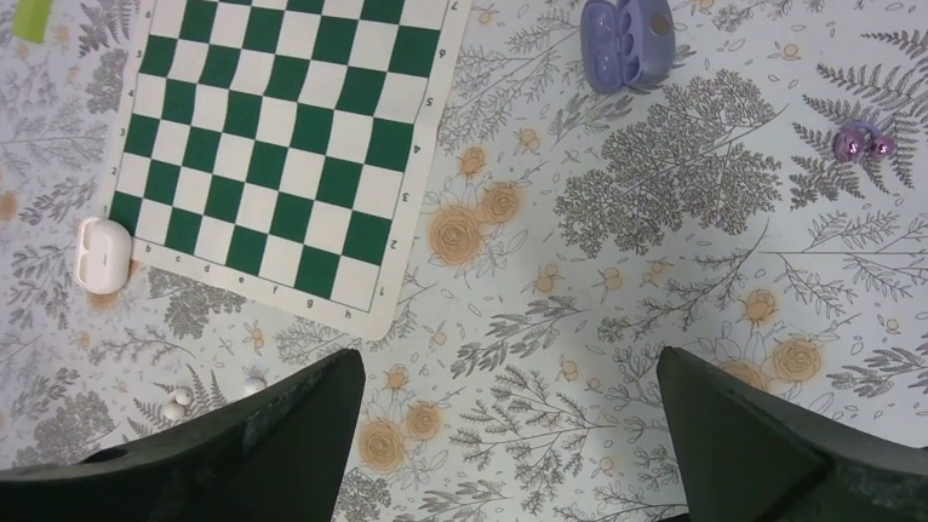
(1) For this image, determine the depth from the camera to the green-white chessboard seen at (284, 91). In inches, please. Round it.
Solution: 17
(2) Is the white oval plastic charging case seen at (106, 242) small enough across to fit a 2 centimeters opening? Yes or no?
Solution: no
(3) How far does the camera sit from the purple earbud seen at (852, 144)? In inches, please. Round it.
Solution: 12
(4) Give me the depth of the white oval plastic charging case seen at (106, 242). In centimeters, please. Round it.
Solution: 46
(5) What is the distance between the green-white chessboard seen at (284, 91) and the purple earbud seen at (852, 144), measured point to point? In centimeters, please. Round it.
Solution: 42
